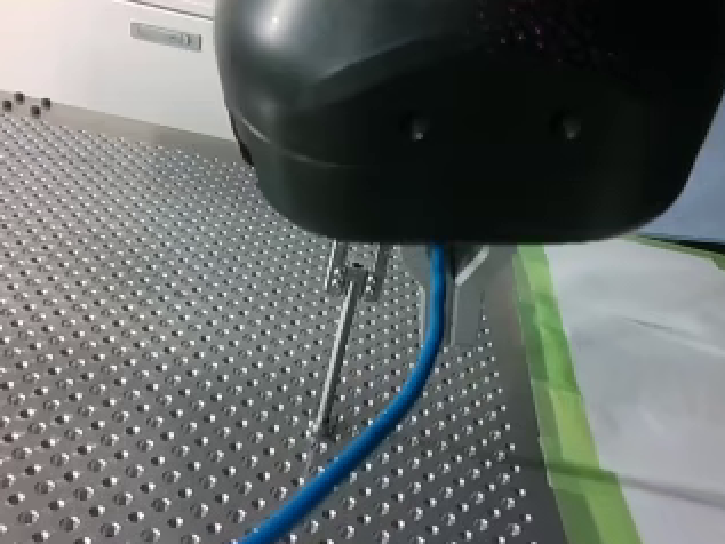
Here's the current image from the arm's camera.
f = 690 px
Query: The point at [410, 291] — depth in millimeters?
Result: 623
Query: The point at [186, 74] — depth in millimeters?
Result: 1271
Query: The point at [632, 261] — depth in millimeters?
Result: 800
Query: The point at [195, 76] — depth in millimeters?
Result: 1272
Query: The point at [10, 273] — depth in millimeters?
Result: 525
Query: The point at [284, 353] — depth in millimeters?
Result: 511
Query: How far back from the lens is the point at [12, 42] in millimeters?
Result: 1250
